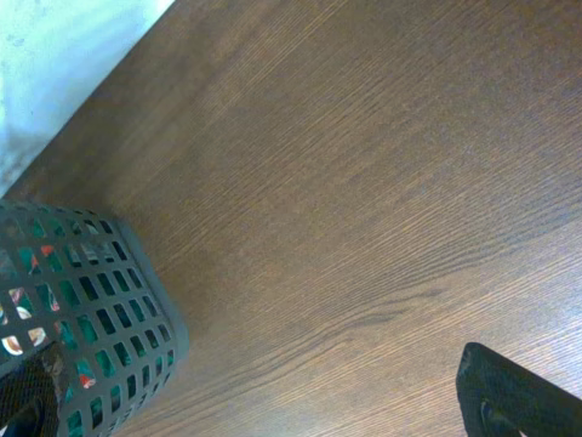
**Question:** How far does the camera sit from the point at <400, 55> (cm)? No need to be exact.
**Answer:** 37

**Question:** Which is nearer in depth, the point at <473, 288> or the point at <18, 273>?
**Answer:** point at <18, 273>

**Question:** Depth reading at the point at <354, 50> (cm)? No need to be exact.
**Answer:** 38

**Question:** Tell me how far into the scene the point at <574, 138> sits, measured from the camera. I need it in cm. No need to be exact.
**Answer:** 33

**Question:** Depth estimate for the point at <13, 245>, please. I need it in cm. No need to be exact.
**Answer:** 32

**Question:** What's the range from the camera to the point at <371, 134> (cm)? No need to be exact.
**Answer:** 38

